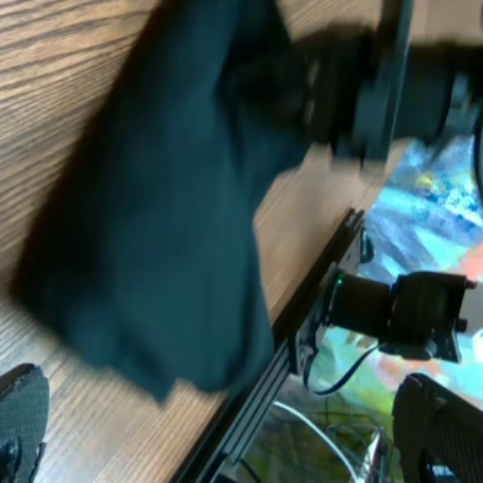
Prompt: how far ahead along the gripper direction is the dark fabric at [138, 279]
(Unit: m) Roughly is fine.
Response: 0.13

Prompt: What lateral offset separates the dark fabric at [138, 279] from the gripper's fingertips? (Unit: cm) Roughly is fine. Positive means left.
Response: 4

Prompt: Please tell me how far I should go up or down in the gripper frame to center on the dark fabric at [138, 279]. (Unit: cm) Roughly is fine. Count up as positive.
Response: -6

